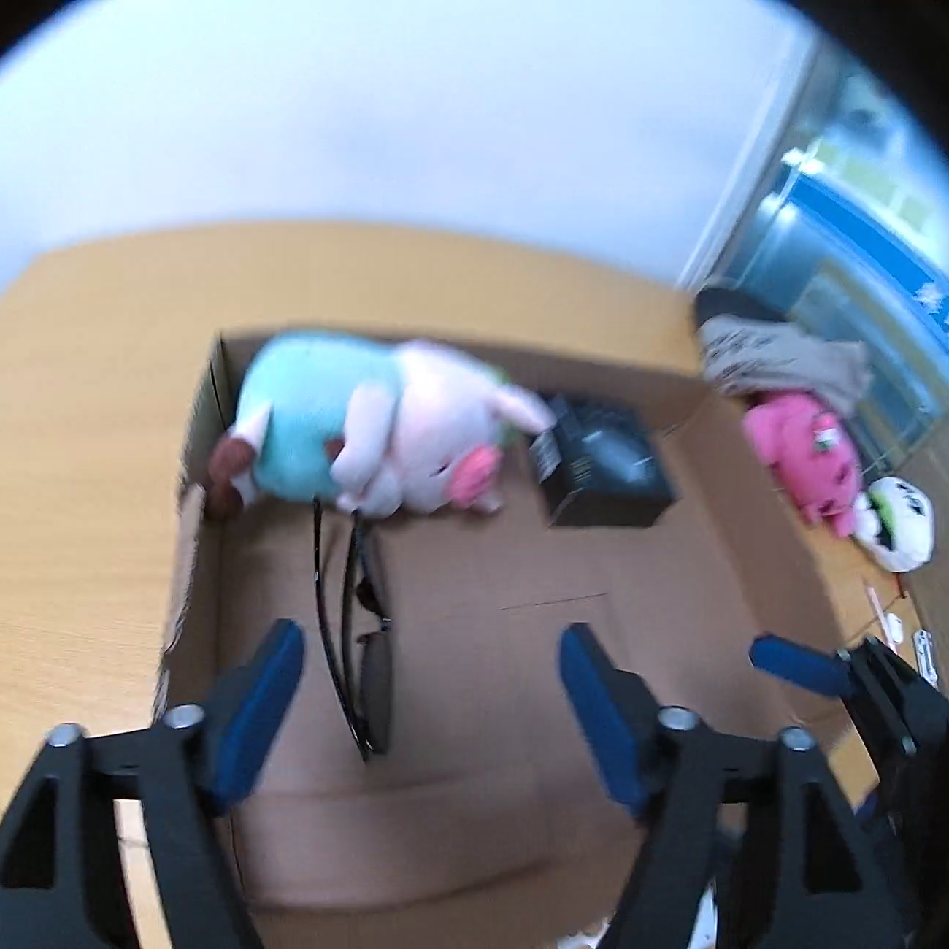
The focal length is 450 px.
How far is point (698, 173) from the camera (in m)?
0.59
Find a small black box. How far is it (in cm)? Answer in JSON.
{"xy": [599, 469], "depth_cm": 30.7}
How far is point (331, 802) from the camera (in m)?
0.19
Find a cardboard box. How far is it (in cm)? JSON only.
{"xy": [485, 835], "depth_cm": 19.5}
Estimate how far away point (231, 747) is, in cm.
6.7
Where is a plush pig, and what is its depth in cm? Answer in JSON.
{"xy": [363, 426], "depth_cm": 23.1}
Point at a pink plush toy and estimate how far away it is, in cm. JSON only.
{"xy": [793, 433], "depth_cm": 42.6}
